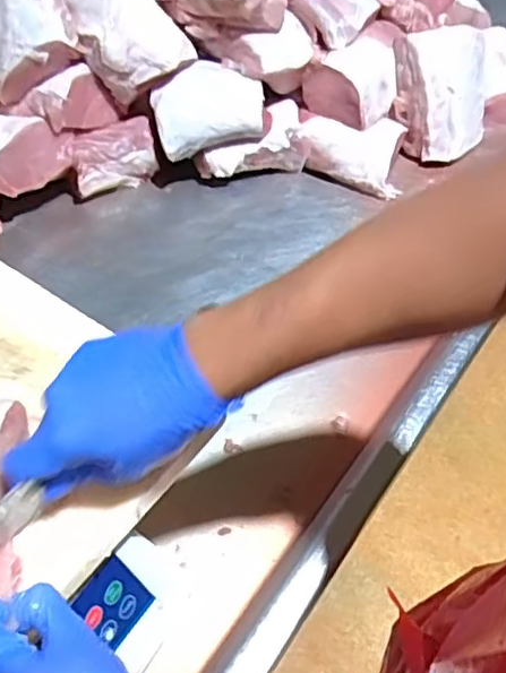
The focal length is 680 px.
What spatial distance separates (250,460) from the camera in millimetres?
664

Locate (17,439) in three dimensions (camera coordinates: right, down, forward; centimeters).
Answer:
(-15.6, 6.9, 44.7)

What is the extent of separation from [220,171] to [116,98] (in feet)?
0.524

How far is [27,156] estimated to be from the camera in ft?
2.766

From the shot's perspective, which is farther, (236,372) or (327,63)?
(327,63)

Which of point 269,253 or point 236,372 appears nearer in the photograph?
point 236,372

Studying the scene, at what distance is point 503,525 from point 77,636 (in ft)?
4.455

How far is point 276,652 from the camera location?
54.4 centimetres

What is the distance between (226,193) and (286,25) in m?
0.245

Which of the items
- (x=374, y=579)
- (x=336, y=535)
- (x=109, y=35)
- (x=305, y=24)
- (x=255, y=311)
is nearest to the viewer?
(x=255, y=311)

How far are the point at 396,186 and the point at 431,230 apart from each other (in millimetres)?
591

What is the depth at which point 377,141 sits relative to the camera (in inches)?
36.38

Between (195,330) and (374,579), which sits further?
(374,579)

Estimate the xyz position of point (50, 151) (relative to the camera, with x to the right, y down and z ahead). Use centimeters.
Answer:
(-25.2, -23.0, 85.8)

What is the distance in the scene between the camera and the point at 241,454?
66.8cm

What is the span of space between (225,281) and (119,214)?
18.8cm

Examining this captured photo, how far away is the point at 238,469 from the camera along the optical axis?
65.7 centimetres

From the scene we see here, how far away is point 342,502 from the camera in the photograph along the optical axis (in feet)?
2.011

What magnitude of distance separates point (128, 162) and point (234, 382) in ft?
1.954

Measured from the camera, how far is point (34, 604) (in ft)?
1.252

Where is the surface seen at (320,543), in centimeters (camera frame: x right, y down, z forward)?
(6.1, 18.6, 59.6)

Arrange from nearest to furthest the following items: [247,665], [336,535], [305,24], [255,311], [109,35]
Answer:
[255,311] < [247,665] < [336,535] < [109,35] < [305,24]

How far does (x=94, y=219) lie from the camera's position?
897 mm
